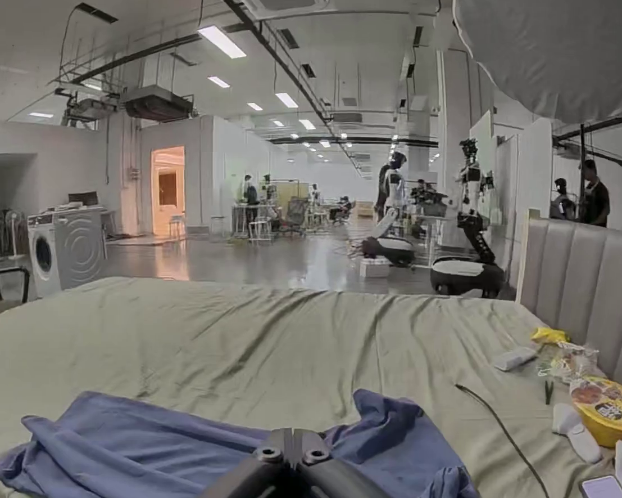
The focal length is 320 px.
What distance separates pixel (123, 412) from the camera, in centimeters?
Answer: 43 cm
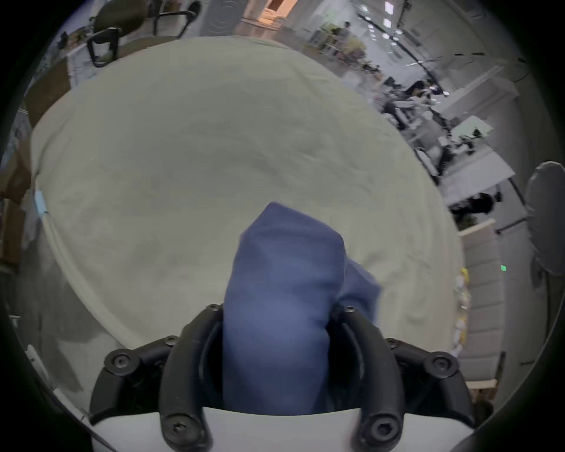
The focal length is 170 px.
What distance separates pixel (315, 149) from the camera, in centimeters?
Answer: 26 cm
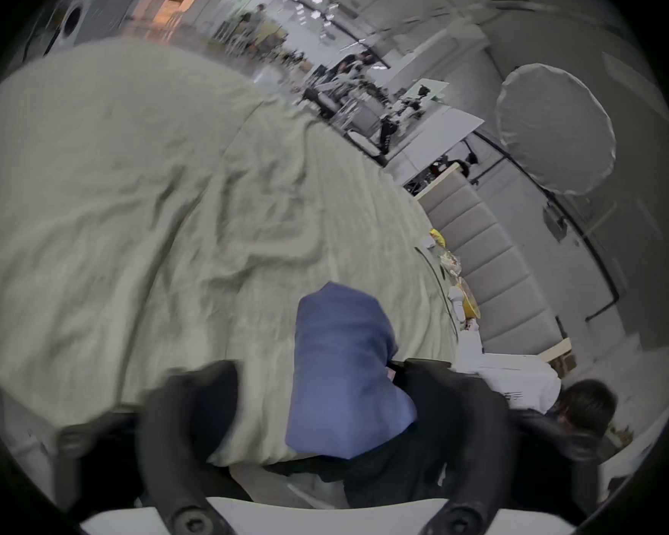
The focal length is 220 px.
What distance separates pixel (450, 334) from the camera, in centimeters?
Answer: 54 cm
